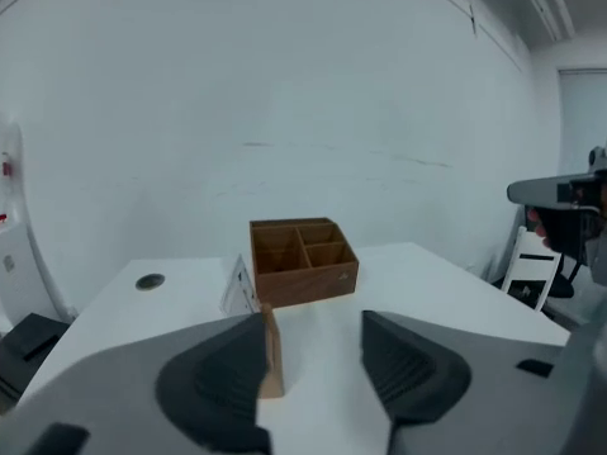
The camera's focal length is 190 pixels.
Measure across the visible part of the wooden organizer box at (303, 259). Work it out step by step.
Actual size ~ 18.0 cm
Edges: (302, 219), (306, 302)
Size in pixels = sqrt((306 - 302)**2 + (302 - 219)**2) = 83 px
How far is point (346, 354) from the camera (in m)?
0.24
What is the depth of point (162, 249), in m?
0.62
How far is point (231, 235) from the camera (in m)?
0.68
